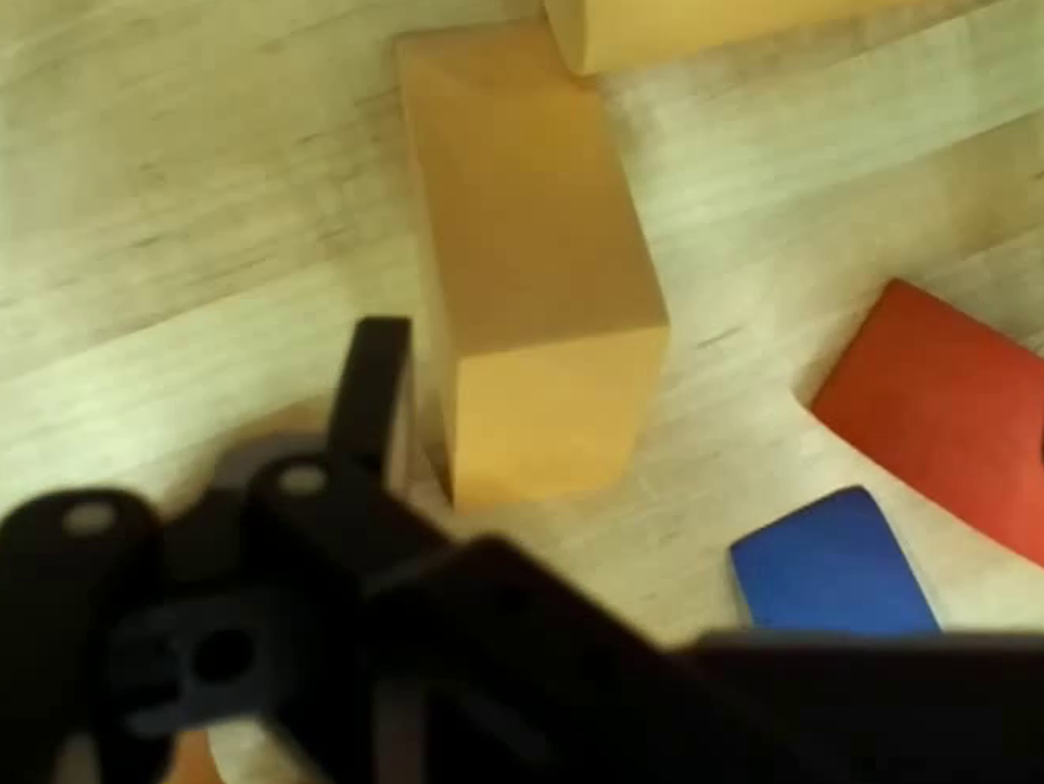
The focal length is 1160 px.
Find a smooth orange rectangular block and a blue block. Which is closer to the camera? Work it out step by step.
Smooth orange rectangular block: at (544, 325), depth ≈ 19.5 cm
Blue block: at (819, 566), depth ≈ 26.2 cm
Comparison: 19.5 < 26.2
Answer: smooth orange rectangular block
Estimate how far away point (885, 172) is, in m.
0.253
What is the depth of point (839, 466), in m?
0.268
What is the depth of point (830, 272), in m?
0.256
